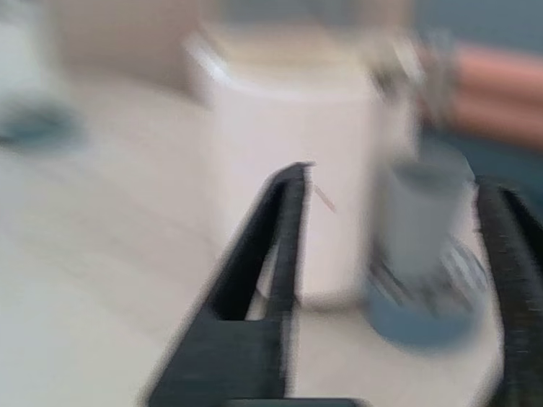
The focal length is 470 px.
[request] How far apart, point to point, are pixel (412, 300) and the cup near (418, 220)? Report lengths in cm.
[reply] Close to 8.7 cm.
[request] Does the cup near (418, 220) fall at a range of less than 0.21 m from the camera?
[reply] Nope
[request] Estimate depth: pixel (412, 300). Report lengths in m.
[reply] 0.450 m, roughly.
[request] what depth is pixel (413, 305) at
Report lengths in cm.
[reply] The depth is 44.4 cm.
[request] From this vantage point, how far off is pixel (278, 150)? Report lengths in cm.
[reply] 42.5 cm.
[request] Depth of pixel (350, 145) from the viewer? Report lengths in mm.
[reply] Approximately 409 mm.
